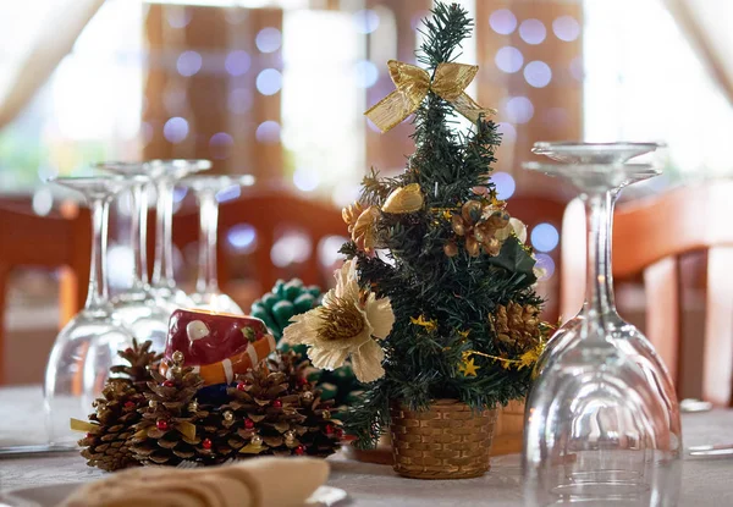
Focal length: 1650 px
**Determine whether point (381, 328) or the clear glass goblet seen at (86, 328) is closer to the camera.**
Point (381, 328)

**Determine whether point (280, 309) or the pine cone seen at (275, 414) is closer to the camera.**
The pine cone seen at (275, 414)

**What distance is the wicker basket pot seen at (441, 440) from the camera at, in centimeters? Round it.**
102 centimeters

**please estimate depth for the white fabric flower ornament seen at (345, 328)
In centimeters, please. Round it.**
101 centimeters

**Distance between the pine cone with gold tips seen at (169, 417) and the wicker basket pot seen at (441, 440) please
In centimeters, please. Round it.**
17 centimeters

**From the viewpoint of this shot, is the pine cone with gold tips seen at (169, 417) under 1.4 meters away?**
Yes

